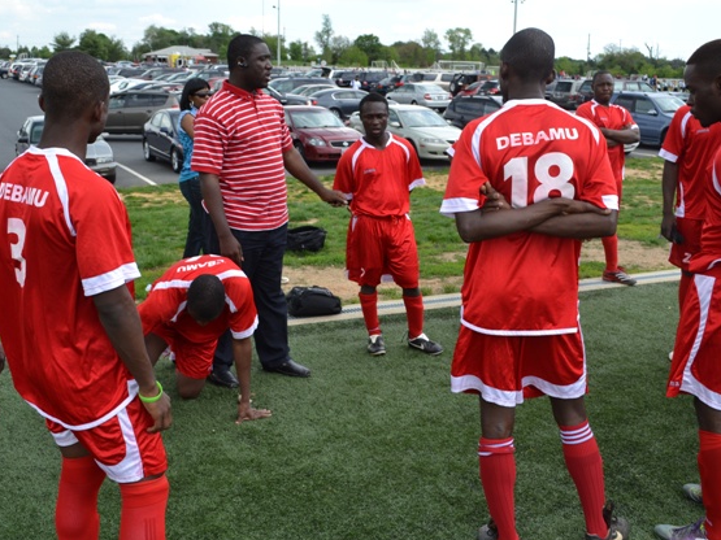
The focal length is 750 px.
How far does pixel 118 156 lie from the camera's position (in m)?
20.2

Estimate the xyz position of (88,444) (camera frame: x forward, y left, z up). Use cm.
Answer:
(246, 89, -57)

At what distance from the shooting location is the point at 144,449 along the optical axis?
8.26 ft

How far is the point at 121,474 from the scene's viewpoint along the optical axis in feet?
8.17

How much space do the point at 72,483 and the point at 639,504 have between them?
8.66 feet

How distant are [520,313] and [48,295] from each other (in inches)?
67.2

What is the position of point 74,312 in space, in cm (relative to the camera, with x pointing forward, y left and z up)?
(236, 90, -13)

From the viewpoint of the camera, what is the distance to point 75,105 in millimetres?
2372

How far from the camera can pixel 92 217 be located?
2.23 metres

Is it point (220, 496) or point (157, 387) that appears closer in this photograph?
point (157, 387)

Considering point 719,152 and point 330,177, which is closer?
point 719,152

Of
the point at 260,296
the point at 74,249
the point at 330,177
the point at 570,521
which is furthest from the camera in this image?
the point at 330,177

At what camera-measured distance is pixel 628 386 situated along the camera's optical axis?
5.09 meters

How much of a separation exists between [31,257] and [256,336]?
123 inches

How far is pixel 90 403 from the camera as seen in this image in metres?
2.41

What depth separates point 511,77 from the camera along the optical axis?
117 inches

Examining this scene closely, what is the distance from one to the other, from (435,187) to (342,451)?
1089 cm

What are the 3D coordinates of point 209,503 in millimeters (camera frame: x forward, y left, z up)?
(3696, 741, -1146)

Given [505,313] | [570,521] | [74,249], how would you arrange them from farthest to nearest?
[570,521] > [505,313] > [74,249]

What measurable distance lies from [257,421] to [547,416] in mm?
1783

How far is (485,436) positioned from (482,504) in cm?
73

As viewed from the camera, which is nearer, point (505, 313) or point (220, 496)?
point (505, 313)

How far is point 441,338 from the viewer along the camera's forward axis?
609 cm
